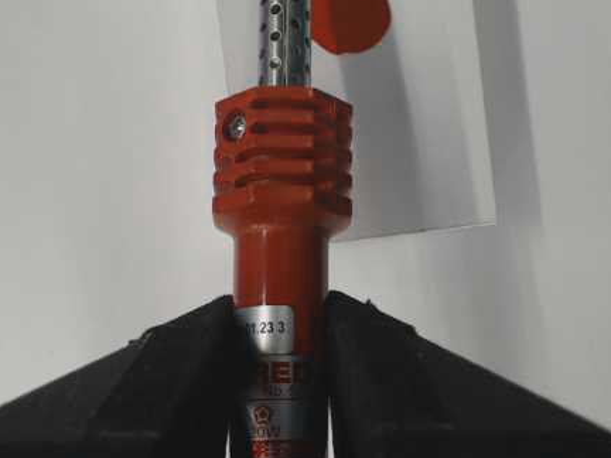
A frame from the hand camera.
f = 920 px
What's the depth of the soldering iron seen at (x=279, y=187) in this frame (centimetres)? 15.1 cm.
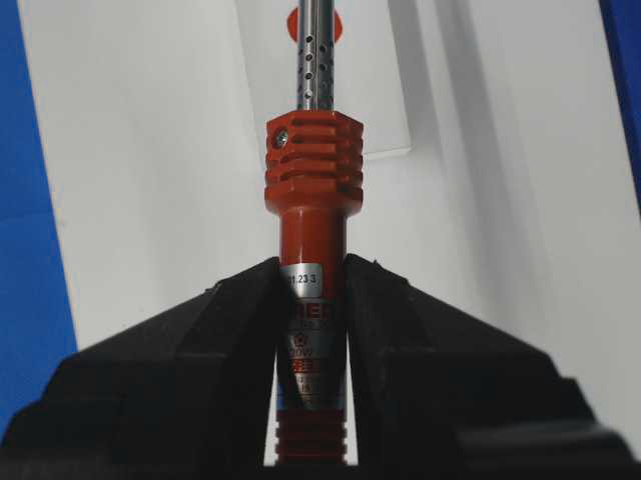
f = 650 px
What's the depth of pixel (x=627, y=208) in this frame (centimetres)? 25.3 cm.
